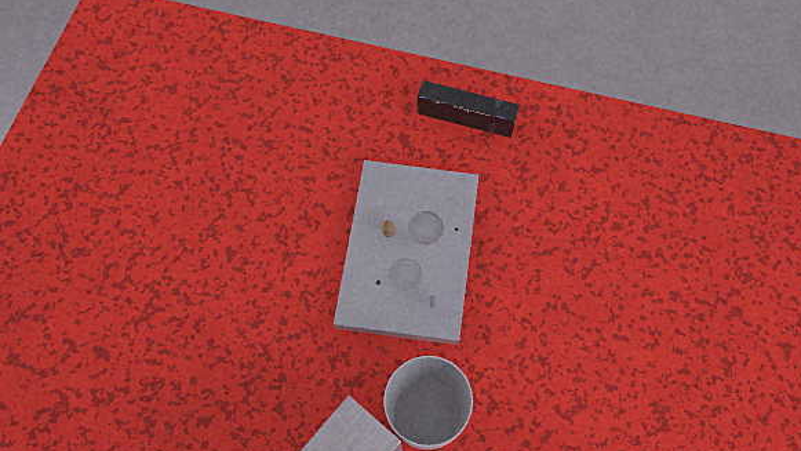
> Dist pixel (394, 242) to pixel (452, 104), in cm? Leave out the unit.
16.9
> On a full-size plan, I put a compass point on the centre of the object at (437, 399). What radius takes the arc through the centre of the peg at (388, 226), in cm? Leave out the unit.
18.9
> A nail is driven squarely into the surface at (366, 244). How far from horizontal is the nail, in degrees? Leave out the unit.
90
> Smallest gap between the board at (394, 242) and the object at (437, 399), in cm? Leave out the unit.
3.6
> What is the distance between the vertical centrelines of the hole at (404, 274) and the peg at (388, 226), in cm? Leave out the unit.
5.0
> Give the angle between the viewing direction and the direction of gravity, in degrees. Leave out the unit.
22
